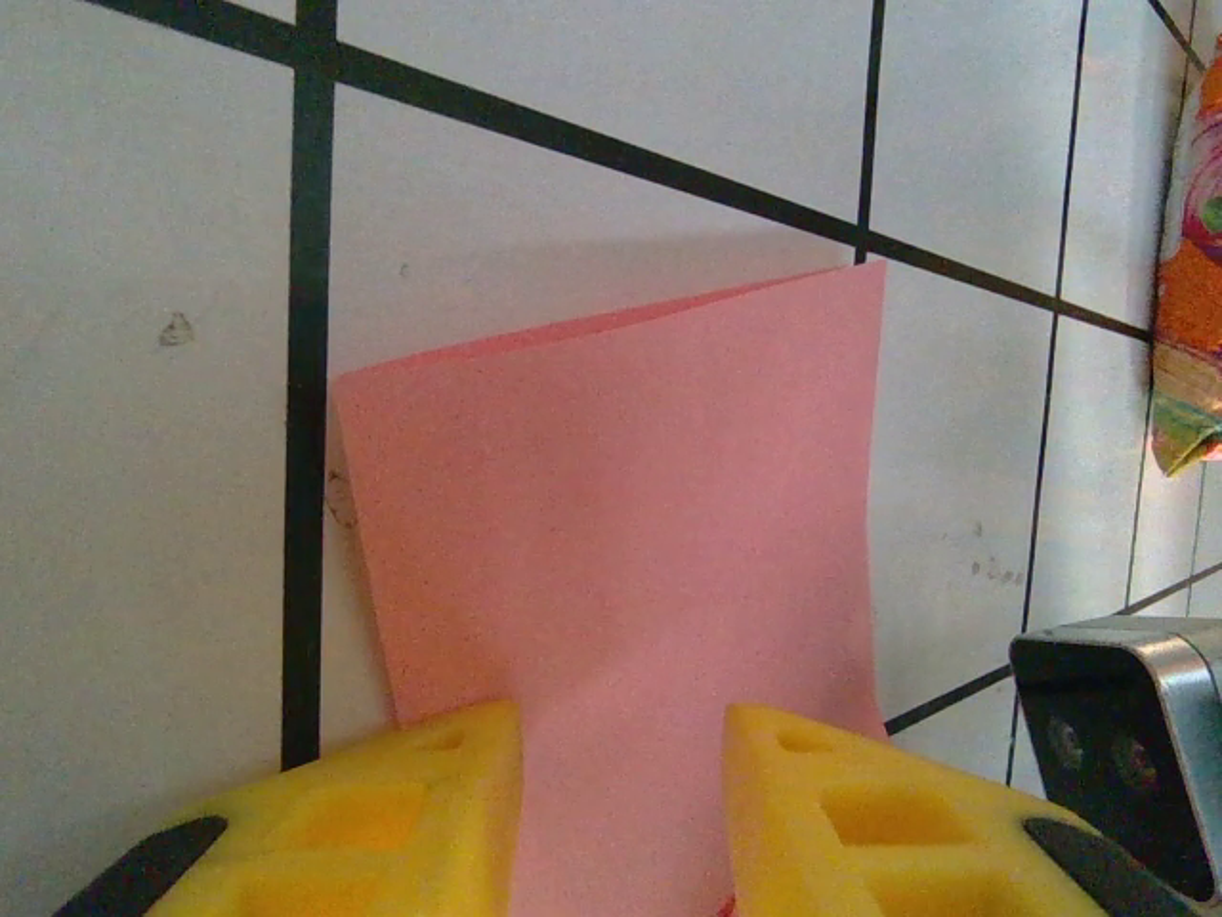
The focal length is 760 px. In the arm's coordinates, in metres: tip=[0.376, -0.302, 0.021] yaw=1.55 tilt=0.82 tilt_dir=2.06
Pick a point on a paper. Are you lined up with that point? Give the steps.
Paper: at (631, 516)
Going straight down, the gripper lands at: (568, 713)
Error right in the picture ~ 0.010 m
Error up in the picture ~ 0.025 m
Picture right, in the arm's axes = (cos(yaw), sin(yaw)) = (cos(1.55), sin(1.55)) = (0.021, 1.000)
Picture up, in the arm's axes = (-sin(yaw), cos(yaw)) = (-1.000, 0.021)
Move = error right * picture right + error up * picture up = 0.010 * (0.021, 1.000) + 0.025 * (-1.000, 0.021) = (-0.025, 0.011) m
Target = tip + move = (0.376, -0.302) + (-0.025, 0.011) = (0.351, -0.291) m
Distance to move = sqrt((-0.025)**2 + 0.011**2) = 0.027 m
Lined up (within 0.02 m)? 0.027 >= 0.02, so no
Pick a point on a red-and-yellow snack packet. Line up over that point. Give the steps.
Red-and-yellow snack packet: at (1188, 287)
Going straight down, the gripper lands at: (568, 713)
Error right in the picture ~ 0.253 m
Error up in the picture ~ 0.077 m
Picture right, in the arm's axes = (cos(yaw), sin(yaw)) = (cos(1.55), sin(1.55)) = (0.021, 1.000)
Picture up, in the arm's axes = (-sin(yaw), cos(yaw)) = (-1.000, 0.021)
Move = error right * picture right + error up * picture up = 0.253 * (0.021, 1.000) + 0.077 * (-1.000, 0.021) = (-0.072, 0.255) m
Target = tip + move = (0.376, -0.302) + (-0.072, 0.255) = (0.304, -0.047) m
Distance to move = sqrt((-0.072)**2 + 0.255**2) = 0.265 m
Already lined up (within 0.02 m)? 0.265 >= 0.02, so no
